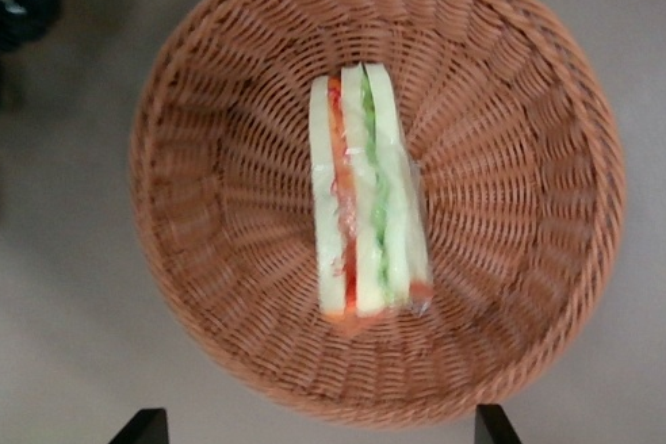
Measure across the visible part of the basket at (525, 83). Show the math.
Actual size ~ 28.9 cm
Edge pixels: (152, 266), (602, 95)
Size in pixels = sqrt((602 - 152)**2 + (266 - 95)**2) = 481 px
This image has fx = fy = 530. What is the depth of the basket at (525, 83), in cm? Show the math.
Distance = focal length * actual size / size in pixels = 530 * 28.9 / 481 = 31.8 cm
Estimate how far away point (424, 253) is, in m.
0.267
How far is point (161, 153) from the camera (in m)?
0.321
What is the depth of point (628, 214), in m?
0.343
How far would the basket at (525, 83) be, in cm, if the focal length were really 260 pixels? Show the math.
Distance = focal length * actual size / size in pixels = 260 * 28.9 / 481 = 15.6 cm
